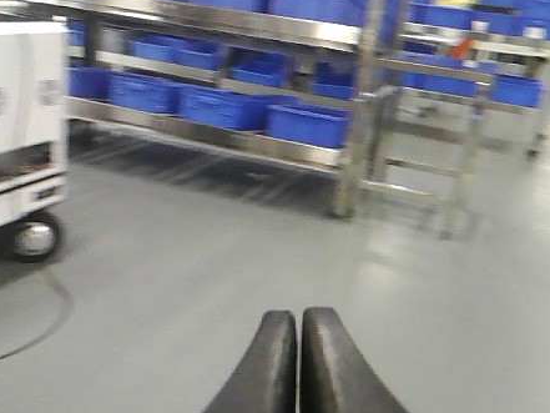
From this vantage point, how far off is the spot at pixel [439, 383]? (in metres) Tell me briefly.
Relative to the camera, the spot at pixel [439, 383] sits at a depth of 1.762m.

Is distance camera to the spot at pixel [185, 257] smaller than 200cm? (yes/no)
no

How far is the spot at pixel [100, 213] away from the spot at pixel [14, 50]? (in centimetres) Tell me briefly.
The distance from the spot at pixel [100, 213] to the spot at pixel [14, 50] is 97.4cm.

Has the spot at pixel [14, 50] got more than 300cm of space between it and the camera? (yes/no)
no

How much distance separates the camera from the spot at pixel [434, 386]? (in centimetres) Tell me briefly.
The camera sees the spot at pixel [434, 386] at a depth of 175.3cm.

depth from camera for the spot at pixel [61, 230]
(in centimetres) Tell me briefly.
The spot at pixel [61, 230] sits 225.2cm from the camera.

